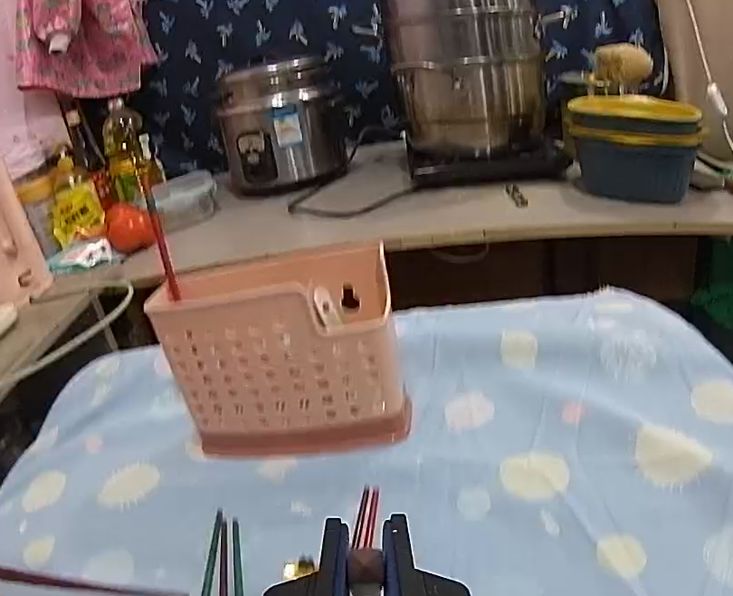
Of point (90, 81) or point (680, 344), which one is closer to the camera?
point (680, 344)

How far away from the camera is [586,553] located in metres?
0.30

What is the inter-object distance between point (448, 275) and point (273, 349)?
53.8cm

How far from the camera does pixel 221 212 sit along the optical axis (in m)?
1.08

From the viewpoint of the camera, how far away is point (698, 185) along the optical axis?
0.85m

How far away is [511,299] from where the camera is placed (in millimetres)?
925

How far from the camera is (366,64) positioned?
1234mm

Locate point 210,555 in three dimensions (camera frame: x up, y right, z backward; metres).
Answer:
(-0.180, -0.113, -0.358)

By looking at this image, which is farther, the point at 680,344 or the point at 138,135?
the point at 138,135

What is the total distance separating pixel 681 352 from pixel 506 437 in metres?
0.18

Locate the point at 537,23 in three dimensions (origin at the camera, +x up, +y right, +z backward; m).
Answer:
(0.483, 0.286, -0.853)

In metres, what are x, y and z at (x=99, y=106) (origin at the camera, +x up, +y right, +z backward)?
(0.521, -0.676, -1.282)

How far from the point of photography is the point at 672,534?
11.77 inches

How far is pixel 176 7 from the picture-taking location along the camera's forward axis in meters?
1.18

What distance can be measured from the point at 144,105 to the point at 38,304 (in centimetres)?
76.2

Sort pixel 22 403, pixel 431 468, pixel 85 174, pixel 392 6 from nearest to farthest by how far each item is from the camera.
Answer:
pixel 431 468
pixel 22 403
pixel 392 6
pixel 85 174

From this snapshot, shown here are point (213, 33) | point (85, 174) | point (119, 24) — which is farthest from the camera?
point (213, 33)

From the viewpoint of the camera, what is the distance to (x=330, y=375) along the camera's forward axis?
1.373ft

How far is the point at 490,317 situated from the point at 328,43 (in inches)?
36.09

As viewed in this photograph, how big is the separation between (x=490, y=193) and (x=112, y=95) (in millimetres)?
935

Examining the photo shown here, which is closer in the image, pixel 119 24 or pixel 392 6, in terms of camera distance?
pixel 392 6

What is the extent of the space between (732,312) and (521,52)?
575 mm

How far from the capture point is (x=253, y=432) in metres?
0.45
